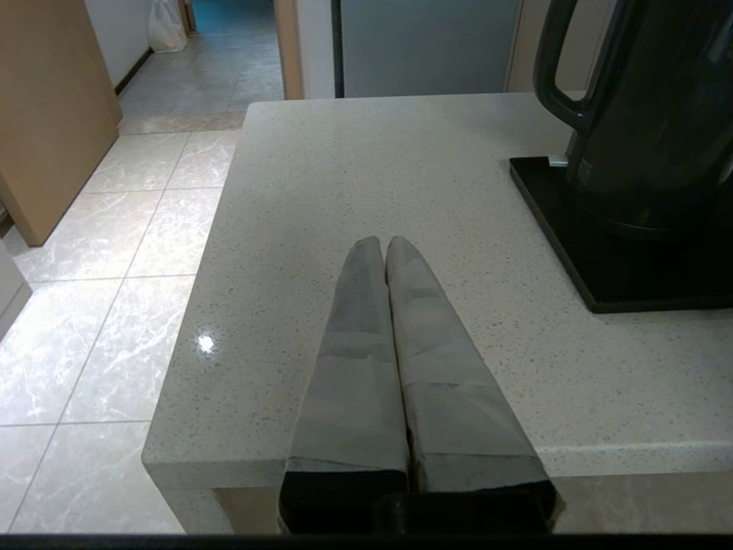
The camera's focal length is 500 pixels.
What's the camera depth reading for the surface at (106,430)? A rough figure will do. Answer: 137cm
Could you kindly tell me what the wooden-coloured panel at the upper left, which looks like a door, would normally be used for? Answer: Closing off a doorway
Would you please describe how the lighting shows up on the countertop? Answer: A small, bright reflection of light shines on the left side of the countertop.
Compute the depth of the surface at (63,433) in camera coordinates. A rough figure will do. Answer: 137cm
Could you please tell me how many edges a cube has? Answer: Twelve edges
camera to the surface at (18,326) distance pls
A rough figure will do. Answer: 168cm
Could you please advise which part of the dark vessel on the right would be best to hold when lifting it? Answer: Its handle
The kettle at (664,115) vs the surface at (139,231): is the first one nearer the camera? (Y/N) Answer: Y
